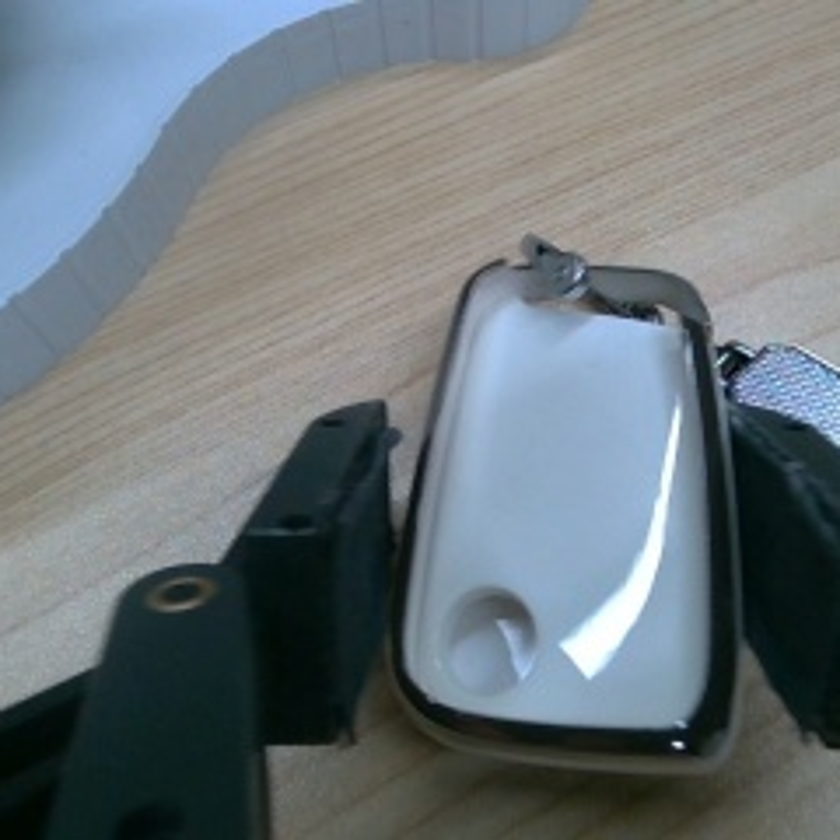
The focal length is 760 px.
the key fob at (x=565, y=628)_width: 3.4 cm
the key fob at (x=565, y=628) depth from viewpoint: 7.6 cm
